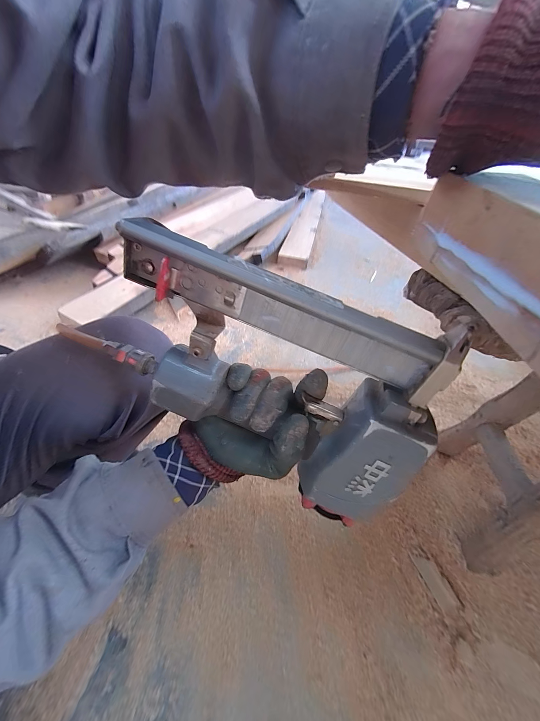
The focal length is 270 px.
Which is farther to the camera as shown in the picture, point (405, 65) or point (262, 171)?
point (262, 171)

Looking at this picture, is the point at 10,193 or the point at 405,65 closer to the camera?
the point at 405,65

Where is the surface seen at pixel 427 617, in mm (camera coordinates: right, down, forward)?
(280, 458, 476)

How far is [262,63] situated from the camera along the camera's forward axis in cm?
16.3

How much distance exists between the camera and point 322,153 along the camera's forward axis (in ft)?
0.63

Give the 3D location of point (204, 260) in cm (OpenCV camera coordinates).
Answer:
(-4.8, -7.3, 19.6)

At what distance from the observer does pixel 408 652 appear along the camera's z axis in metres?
0.45

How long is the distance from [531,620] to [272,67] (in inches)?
33.11

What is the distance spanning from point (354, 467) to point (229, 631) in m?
0.45

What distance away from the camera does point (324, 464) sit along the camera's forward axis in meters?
0.24

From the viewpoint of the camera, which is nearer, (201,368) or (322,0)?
(322,0)

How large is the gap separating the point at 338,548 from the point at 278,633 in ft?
0.57

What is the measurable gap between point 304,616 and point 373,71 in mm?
685

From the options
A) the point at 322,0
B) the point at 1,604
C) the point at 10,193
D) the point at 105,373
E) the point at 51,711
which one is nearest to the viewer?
the point at 322,0

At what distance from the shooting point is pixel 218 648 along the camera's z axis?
0.44 metres

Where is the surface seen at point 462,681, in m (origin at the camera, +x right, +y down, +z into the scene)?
(0.307, 0.512, 0.426)

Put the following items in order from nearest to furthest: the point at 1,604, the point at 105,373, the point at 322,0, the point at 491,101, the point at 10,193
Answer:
the point at 491,101 → the point at 322,0 → the point at 1,604 → the point at 105,373 → the point at 10,193

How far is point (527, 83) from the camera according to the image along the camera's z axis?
0.369 ft

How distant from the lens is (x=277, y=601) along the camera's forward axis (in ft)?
1.58

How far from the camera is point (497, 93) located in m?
0.12

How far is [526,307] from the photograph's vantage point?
0.381 ft

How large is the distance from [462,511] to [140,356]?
2.315ft

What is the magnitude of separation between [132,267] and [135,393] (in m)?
0.15
